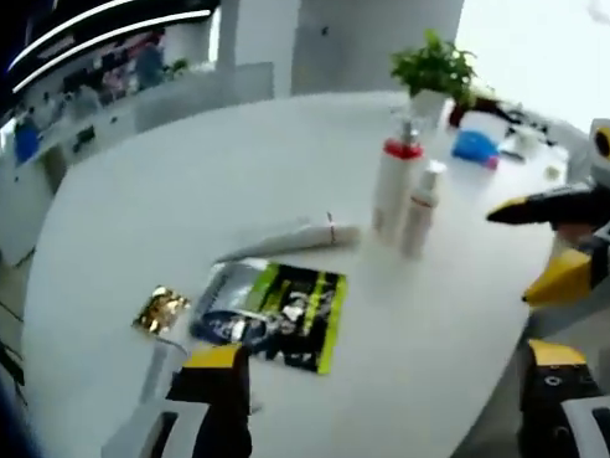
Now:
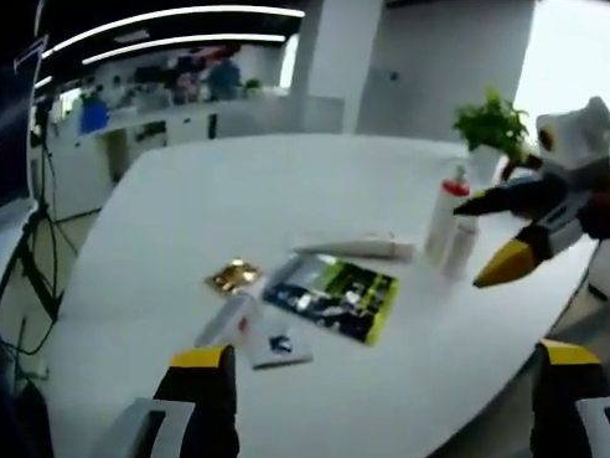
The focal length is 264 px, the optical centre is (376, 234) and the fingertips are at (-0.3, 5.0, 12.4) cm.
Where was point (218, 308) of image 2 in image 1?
[148, 358]
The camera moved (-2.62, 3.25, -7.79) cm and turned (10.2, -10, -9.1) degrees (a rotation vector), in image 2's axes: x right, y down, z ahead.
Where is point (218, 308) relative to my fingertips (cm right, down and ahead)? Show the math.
In image 1: (148, 358)
Lens distortion: too large to triangulate
Depth ≈ 26.0 cm
Right of the camera ≈ -18.4 cm
Down from the camera ≈ 8.6 cm
Offset = (right, down, depth) - fingertips = (-18.4, 8.6, 26.0) - (-0.3, 5.0, 12.4) = (-18.1, 3.6, 13.6) cm
Between the fingers? no
